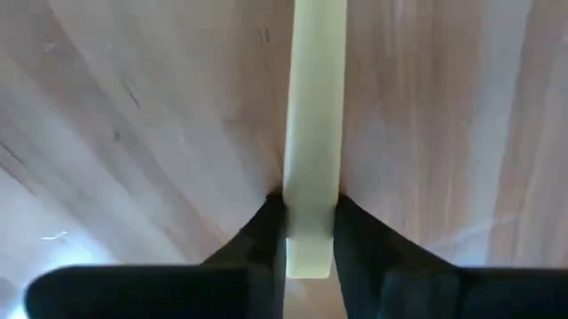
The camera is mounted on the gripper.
- camera range to the pale cream handle at (312, 115) (centimetres): 7.9
- camera depth of the spot at pixel (17, 140) (centimetres): 8.8
- the spot at pixel (66, 56) depth from viewpoint (centimetres): 7.4
- distance camera to the spot at pixel (387, 228) (centimetres): 7.6
- the spot at pixel (356, 206) vs the spot at pixel (85, 243) farther: spot at pixel (85, 243)
